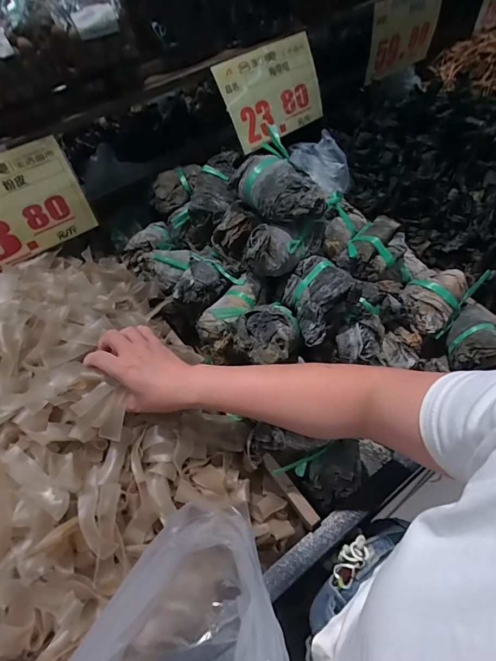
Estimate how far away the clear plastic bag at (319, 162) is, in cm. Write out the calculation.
Edges: (305, 142), (344, 194)
True size: about 11.9 cm
Size in pixels = sqrt((344 - 305)^2 + (194 - 142)^2) = 65 px
Focal length: about 390 px
Depth = focal length * true size / size in pixels = 390 * 11.9 / 65 = 71.4 cm
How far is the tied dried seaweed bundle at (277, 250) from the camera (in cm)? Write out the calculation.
Edges: (244, 250), (305, 250)
True size: about 8.4 cm
Size in pixels = 305 - 244 = 61 px
Depth = focal length * true size / size in pixels = 390 * 8.4 / 61 = 53.7 cm
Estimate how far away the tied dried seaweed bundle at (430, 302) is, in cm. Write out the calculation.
Edges: (434, 272), (434, 335)
True size: about 9.6 cm
Size in pixels = 335 - 272 = 63 px
Depth = focal length * true size / size in pixels = 390 * 9.6 / 63 = 59.4 cm
